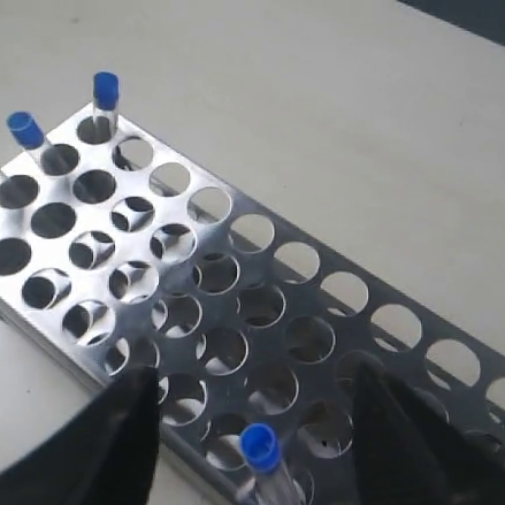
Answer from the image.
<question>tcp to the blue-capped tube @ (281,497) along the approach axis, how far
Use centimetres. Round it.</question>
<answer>5 centimetres</answer>
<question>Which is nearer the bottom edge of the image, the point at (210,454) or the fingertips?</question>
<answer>the point at (210,454)</answer>
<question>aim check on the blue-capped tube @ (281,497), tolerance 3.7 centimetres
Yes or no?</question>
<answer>no</answer>
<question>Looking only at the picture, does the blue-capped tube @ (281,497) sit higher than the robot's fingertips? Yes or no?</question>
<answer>no</answer>
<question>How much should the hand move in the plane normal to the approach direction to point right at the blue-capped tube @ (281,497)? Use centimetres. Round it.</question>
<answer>1 centimetre right, 8 centimetres down</answer>
